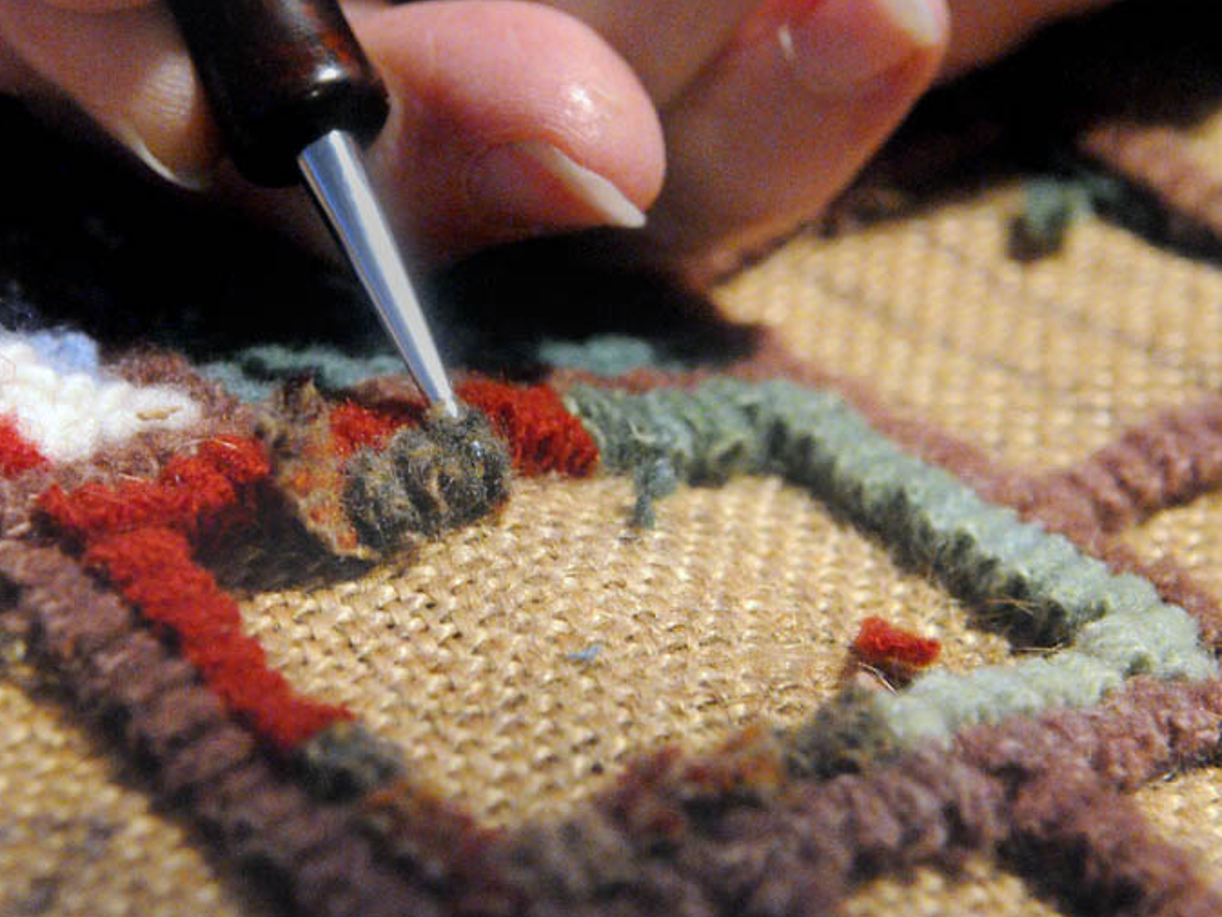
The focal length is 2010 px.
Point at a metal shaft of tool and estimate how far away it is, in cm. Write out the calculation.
Pixel: (373, 256)
Endpoints: (318, 140), (449, 413)
Apparent size = sqrt((449 - 318)^2 + (413 - 140)^2) = 303 px
Actual size: about 2.4 cm
Depth = focal length * actual size / apparent size = 2010 * 2.4 / 303 = 15.9 cm
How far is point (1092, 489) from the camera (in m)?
0.179
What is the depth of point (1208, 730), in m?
0.152
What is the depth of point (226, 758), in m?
0.133
